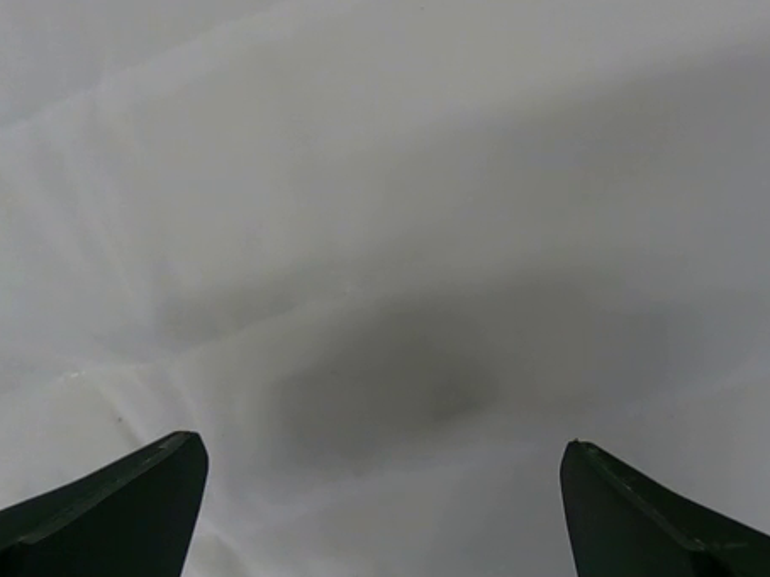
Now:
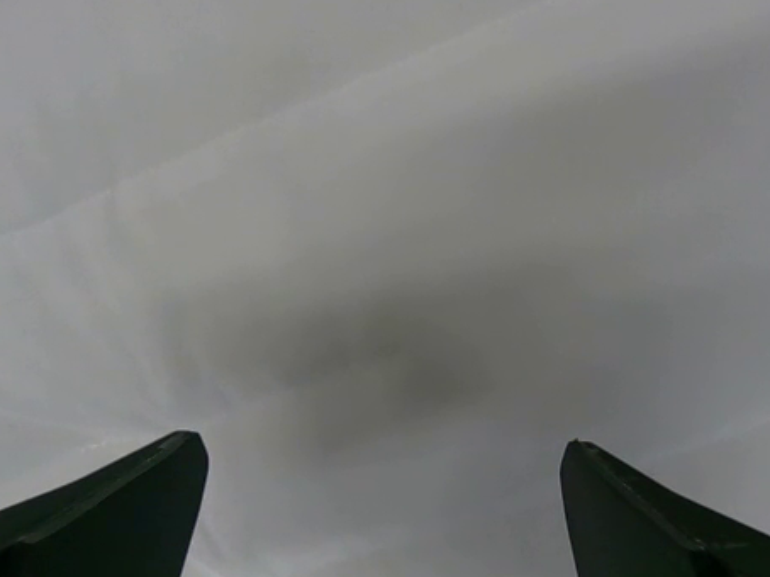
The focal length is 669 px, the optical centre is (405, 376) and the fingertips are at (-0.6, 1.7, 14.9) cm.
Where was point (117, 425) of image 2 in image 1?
[99, 353]
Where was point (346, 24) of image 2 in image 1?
out of view
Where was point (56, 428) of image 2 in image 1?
[35, 354]
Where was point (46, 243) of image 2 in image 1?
[24, 148]
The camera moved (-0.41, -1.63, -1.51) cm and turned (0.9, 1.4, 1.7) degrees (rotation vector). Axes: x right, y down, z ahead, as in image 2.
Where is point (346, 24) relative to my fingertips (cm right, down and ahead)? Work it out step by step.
Match in image 1: out of view, so can't triangulate
Depth by eye ≈ 16.8 cm
Right of the camera = (x − centre x) × depth ÷ focal length = (346 − 405) × 16.8 ÷ 669 = -1.5 cm
Down from the camera = (y − centre y) × depth ÷ focal length = (24 − 376) × 16.8 ÷ 669 = -8.8 cm
Offset = (right, down, depth) − fingertips = (-1.5, -8.8, 16.8) − (-0.6, 1.7, 14.9) = (-0.9, -10.5, 1.9) cm
Between the fingers? no
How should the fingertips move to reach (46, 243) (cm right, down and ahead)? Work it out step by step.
Match in image 1: (24, 148)
Lens distortion: small
With the camera's turn undone = (24, 148) rotated by (-0.9, -1.4, -1.7) degrees = (-2, 168)
Shift in y = 168 − 243 = -75 px
Pixels from centre = 168 − 376 = -208 px
Depth = (focal length × move down − pixels from centre × move ahead) ÷ shift = (669 × (-1.63) − (-208) × (-1.51)) ÷ (-75) = (-1090.47 − 314.08) ÷ (-75) = -1404.55 ÷ (-75) = 18.7 cm
Right of the camera = (x − centre x) × depth ÷ focal length = (46 − 405) × 18.7 ÷ 669 = -10.0 cm
Down from the camera = (y − centre y) × depth ÷ focal length = (243 − 376) × 18.7 ÷ 669 = -3.7 cm
Offset = (right, down, depth) − fingertips = (-10.0, -3.7, 18.7) − (-0.6, 1.7, 14.9) = (-9.4, -5.4, 3.8) cm
Between the fingers? no
